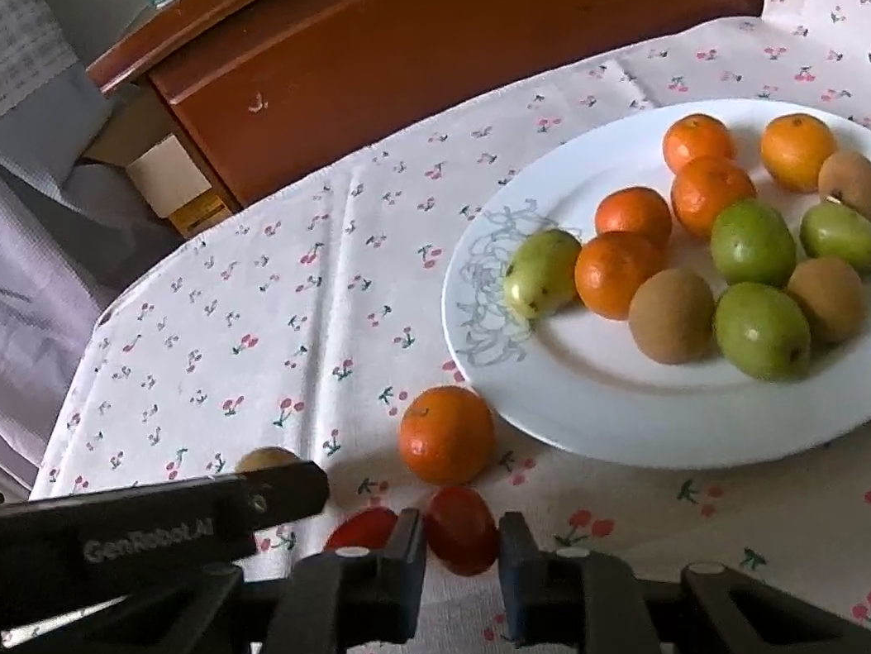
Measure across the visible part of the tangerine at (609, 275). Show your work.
True span: about 3.1 cm
Opposite edges: (587, 306), (639, 234)
Span in pixels = sqrt((639 - 587)^2 + (306 - 234)^2) = 89 px
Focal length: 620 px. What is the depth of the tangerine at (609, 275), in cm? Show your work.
Distance = focal length * true span / span in pixels = 620 * 3.1 / 89 = 21.6 cm
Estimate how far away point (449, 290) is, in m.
0.246
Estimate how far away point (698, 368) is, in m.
0.185
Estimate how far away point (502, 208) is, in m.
0.272
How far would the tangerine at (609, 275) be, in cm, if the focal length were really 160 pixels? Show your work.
Distance = focal length * true span / span in pixels = 160 * 3.1 / 89 = 5.6 cm
